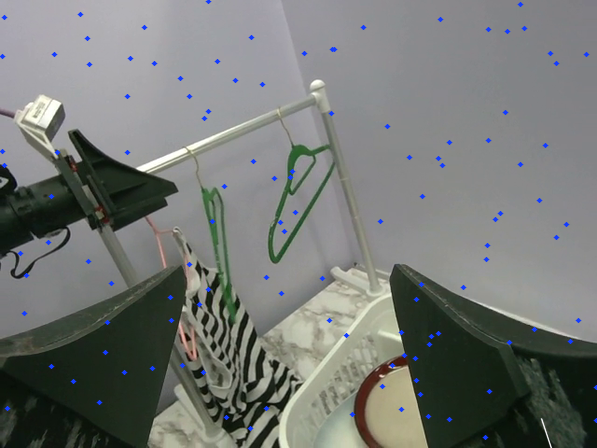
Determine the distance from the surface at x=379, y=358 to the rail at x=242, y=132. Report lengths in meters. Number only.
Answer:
0.515
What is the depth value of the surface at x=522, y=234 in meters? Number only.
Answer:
0.715
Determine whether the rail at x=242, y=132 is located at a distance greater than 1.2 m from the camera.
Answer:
Nope
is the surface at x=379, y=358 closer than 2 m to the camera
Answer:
Yep
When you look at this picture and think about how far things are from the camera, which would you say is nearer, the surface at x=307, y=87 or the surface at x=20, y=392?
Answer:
surface at x=20, y=392
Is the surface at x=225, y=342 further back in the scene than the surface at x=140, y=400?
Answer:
Yep
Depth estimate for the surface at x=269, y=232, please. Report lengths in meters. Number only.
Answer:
0.991
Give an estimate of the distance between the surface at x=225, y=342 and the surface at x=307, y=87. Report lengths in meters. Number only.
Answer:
0.683
